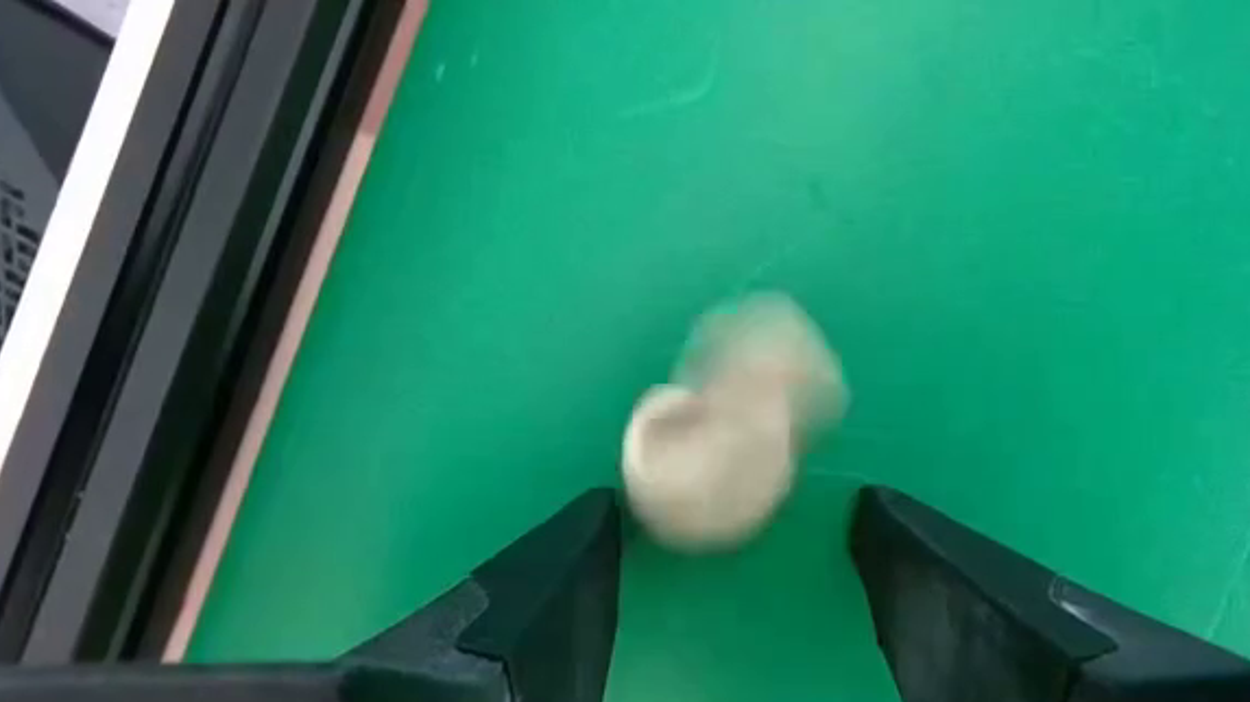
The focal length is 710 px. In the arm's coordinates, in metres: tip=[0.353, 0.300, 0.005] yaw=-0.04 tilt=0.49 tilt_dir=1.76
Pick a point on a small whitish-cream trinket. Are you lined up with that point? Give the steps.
Small whitish-cream trinket: at (727, 426)
Spot straight below the gripper: (739, 522)
Offset right in the picture ≈ -0.002 m
Offset up in the picture ≈ 0.014 m
Picture right, in the arm's axes = (cos(yaw), sin(yaw)) = (cos(-0.04), sin(-0.04)) = (0.999, -0.040)
Picture up, in the arm's axes = (-sin(yaw), cos(yaw)) = (0.040, 0.999)
Move = offset right * picture right + offset up * picture up = -0.002 * (0.999, -0.040) + 0.014 * (0.040, 0.999) = (-0.001, 0.014) m
New position = tip + move = (0.353, 0.300) + (-0.001, 0.014) = (0.352, 0.314) m
Length of the move = sqrt((-0.001)^2 + 0.014^2) = 0.014 m
Lined up (within 0.02 m)? 0.014 < 0.02, so yes
